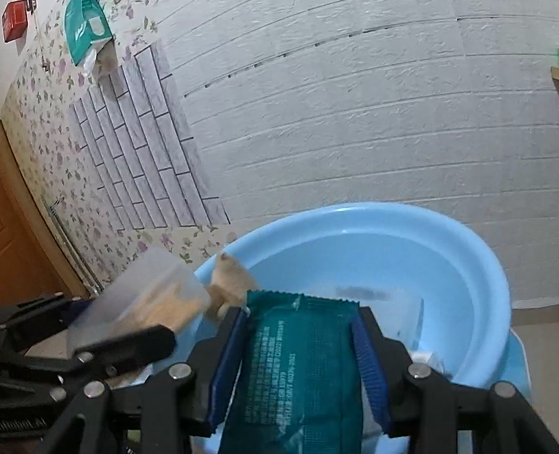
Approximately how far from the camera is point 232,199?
83.6 centimetres

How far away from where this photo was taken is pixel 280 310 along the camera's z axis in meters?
0.116

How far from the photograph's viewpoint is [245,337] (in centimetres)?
10.5

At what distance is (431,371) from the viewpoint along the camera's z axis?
0.068 metres

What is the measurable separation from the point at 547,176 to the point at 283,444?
0.718 metres

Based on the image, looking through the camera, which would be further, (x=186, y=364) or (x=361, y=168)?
(x=361, y=168)

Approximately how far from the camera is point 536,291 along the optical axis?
0.588m

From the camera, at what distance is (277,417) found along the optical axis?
80 millimetres

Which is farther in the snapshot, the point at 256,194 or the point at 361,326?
the point at 256,194

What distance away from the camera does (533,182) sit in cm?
47.3

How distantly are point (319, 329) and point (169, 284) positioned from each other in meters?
0.100

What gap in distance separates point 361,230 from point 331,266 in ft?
0.159

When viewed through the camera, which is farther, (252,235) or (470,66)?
(470,66)

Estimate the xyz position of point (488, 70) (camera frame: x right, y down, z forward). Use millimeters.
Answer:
(396, -310, 412)

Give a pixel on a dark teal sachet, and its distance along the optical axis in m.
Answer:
(298, 399), 0.084 m

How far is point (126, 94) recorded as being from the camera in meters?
0.777

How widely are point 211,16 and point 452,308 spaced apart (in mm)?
733

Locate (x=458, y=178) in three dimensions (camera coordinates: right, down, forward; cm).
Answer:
(38.6, -10.8, 55.7)
